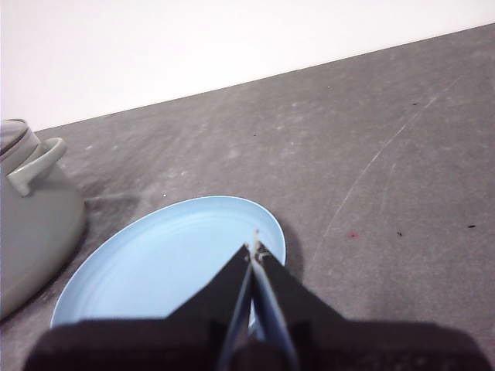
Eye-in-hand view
How far laterally do the gripper fingers have to travel to be aligned with the plate at (154, 263)? Answer in millimeters. Return JSON. Count left as positive. Answer: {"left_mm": 95}
I'm the arm. In my wrist camera, how far is the plate at (154, 263) above or below where I'm pointing? Answer in millimeters. Return JSON. Use signs: + is up. Answer: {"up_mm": -120}
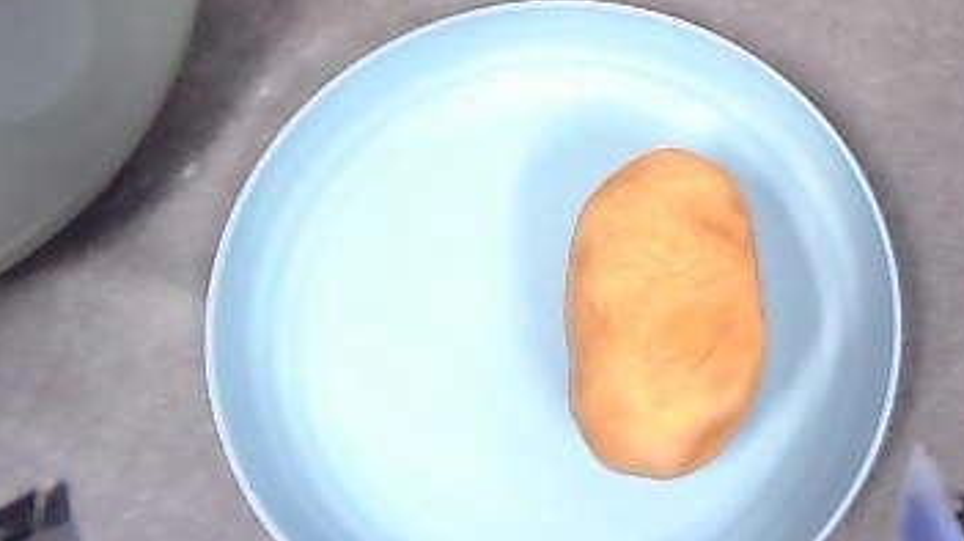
How far laterally do the gripper fingers have to travel to be aligned with the plate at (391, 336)? Answer in millimeters. Return JSON. Use signs: + is left. Answer: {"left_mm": 32}
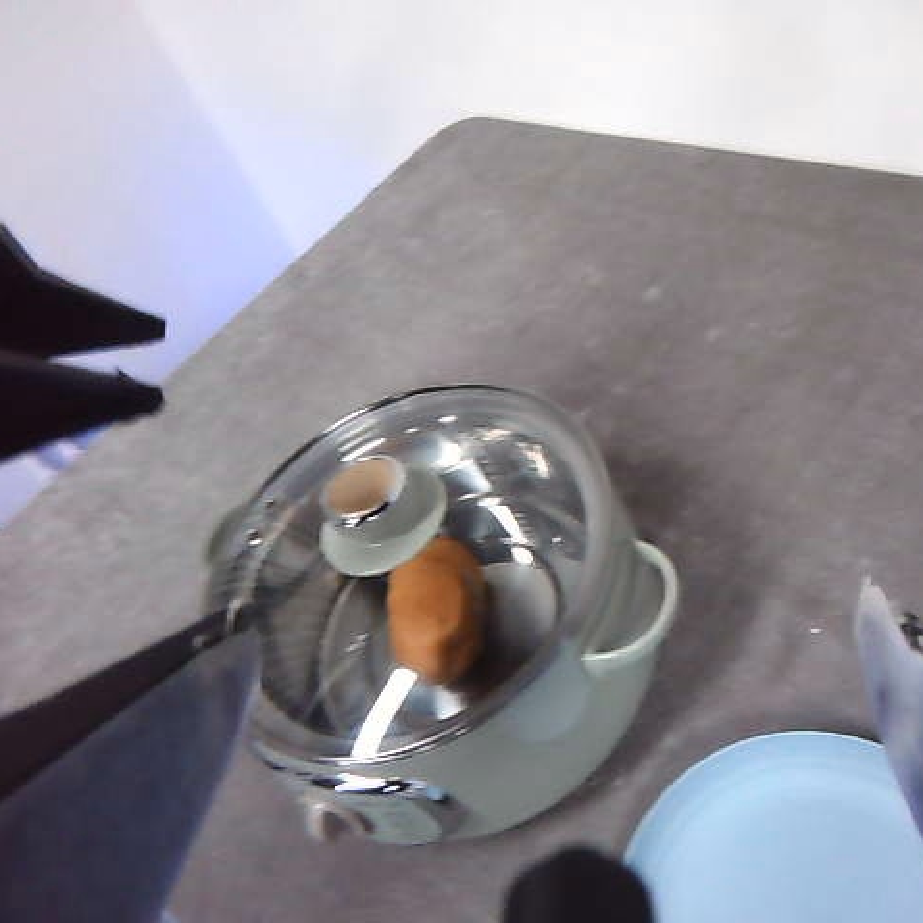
How far laterally do the gripper fingers have to travel to be aligned with the potato at (439, 608)? Answer in millimeters. Return JSON. Count left as positive. Answer: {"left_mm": 69}
